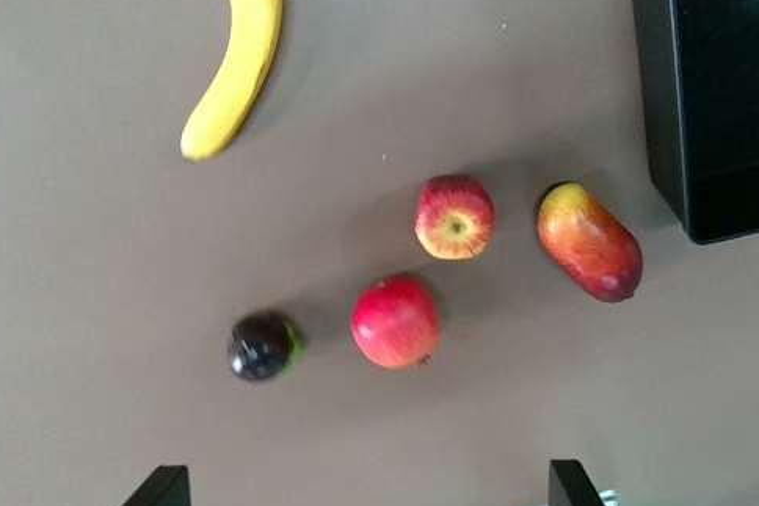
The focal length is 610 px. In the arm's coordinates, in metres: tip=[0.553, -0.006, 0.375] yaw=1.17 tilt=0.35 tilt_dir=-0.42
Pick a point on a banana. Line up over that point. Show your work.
Banana: at (239, 38)
Where the gripper would land: (400, 126)
Gap right in the picture ≈ -0.118 m
Gap up in the picture ≈ 0.077 m
Picture right, in the arm's axes = (cos(yaw), sin(yaw)) = (cos(1.17), sin(1.17)) = (0.390, 0.921)
Picture up, in the arm's axes = (-sin(yaw), cos(yaw)) = (-0.921, 0.390)
Move = gap right × picture right + gap up × picture up = -0.118 × (0.390, 0.921) + 0.077 × (-0.921, 0.390) = (-0.117, -0.079) m
Target = tip + move = (0.553, -0.006) + (-0.117, -0.079) = (0.436, -0.085) m
Distance to move = √((-0.117)² + (-0.079)²) = 0.141 m
Lined up before the move (within 0.02 m)? 0.141 ≥ 0.02, so no
